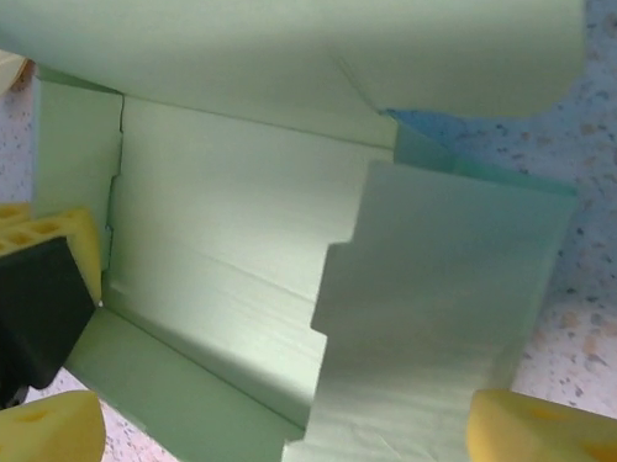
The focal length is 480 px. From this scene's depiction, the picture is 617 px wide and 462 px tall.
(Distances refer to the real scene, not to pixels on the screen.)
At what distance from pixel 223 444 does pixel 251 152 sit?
0.324 ft

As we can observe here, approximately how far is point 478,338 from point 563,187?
0.163 feet

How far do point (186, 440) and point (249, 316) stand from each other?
4.6 cm

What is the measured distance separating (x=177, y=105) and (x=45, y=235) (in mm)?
68

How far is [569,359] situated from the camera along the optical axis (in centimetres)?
12.2

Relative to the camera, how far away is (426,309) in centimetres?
9.7

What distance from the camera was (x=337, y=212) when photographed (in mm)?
151

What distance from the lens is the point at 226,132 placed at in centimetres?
17.5

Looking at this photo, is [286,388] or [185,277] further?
[185,277]

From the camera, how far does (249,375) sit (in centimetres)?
17.5

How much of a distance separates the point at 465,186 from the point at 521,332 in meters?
0.03

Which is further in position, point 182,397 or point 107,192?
point 107,192

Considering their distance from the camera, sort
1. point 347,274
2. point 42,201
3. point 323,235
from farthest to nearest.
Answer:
point 42,201
point 323,235
point 347,274

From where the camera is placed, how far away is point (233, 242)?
0.18m

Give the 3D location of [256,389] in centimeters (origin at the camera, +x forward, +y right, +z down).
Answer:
(17.4, -1.9, 5.8)

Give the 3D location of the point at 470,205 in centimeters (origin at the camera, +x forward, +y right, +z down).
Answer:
(9.2, 3.0, -0.5)

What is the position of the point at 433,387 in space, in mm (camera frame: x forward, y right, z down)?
(99, 25, 32)

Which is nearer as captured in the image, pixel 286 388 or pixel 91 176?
pixel 286 388

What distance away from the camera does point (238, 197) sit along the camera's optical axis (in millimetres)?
173

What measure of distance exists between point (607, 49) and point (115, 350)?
0.19m

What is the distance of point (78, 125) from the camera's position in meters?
0.19

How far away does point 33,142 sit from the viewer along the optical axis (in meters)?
0.17

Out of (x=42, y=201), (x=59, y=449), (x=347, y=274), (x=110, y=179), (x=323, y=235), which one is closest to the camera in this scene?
(x=59, y=449)
